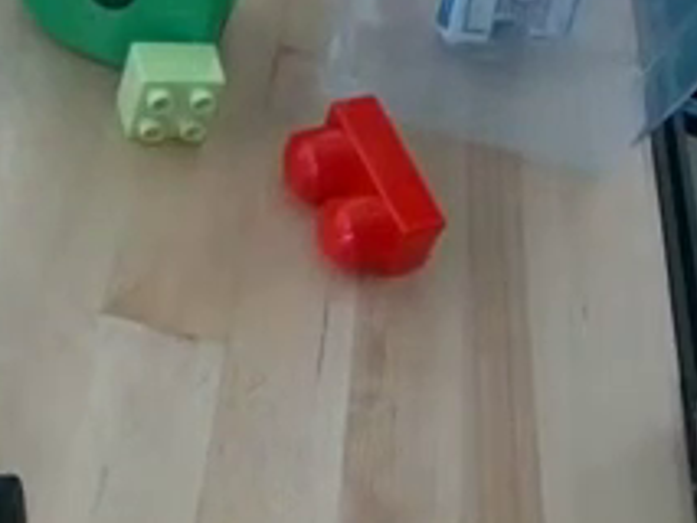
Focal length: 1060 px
Question: Depth to the red block at (364, 184), please. (in centimetres)
Answer: 39.7 cm

Question: Give an estimate of the distance between the pale green block at (171, 86) and the red block at (364, 184). (in centimetres)
Answer: 7.9 cm

Question: Where along the depth axis is the spot at pixel (37, 93), counting from the camera (centimetres)?
Answer: 39.9 cm

